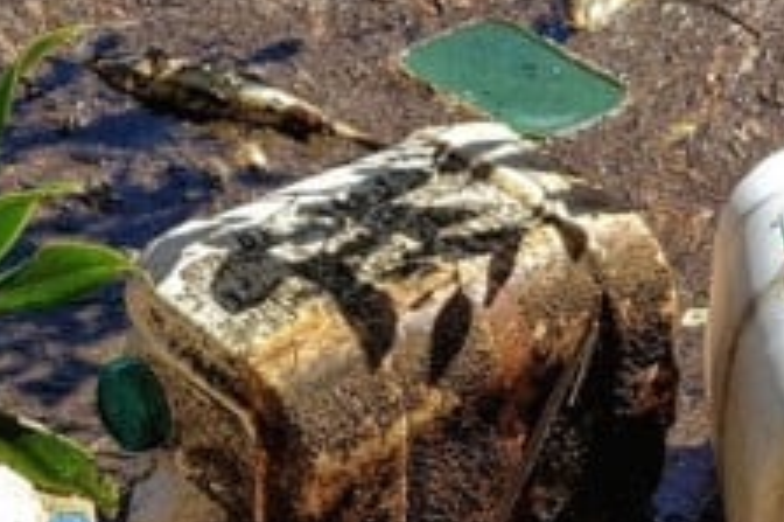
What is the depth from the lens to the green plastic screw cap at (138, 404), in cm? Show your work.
Edges: (133, 356), (133, 454)
Real span across the line of sight ≈ 12.4 cm
Span in pixels = 454 - 356 = 98 px
Focal length ≈ 3010 px
Distance = focal length * real span / span in pixels = 3010 * 12.4 / 98 = 380.9 cm
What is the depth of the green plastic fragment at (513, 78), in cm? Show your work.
Edges: (425, 38), (597, 124)
Real span across the line of sight ≈ 27.3 cm
Span in pixels = sqrt((597 - 425)^2 + (124 - 38)^2) = 192 px
Distance = focal length * real span / span in pixels = 3010 * 27.3 / 192 = 428.0 cm
